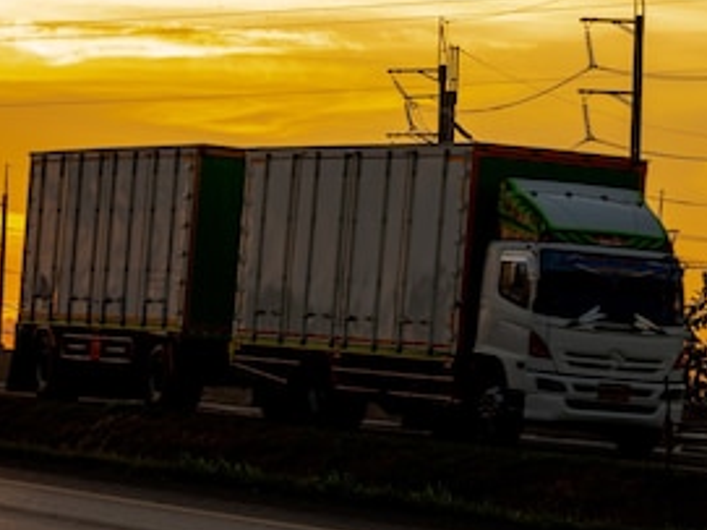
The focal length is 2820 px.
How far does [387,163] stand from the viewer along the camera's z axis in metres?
39.2

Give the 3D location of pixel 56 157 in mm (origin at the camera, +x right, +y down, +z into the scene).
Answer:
(-5184, -1867, 49004)

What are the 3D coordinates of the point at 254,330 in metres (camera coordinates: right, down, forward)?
(-1.48, 0.98, 42.13)

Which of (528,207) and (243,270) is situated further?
(243,270)

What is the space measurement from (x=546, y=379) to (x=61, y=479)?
697 cm

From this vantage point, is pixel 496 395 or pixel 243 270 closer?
pixel 496 395

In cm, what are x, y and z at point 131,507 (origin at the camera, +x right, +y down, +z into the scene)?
(-213, 234, 2708)

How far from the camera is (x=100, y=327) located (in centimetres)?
4612

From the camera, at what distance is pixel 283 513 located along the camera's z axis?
27.1 m

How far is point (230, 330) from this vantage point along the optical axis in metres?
44.0

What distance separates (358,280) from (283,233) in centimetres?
224

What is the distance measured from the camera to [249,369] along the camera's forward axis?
42275 millimetres

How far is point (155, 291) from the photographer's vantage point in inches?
1765

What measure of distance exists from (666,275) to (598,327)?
44.8 inches

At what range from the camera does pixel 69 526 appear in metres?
24.3

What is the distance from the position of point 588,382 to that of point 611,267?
4.81 ft

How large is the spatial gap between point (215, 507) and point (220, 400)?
29985 mm

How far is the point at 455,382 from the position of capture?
1472 inches

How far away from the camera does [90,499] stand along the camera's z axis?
2807cm

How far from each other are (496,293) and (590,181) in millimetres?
2250

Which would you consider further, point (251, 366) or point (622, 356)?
point (251, 366)
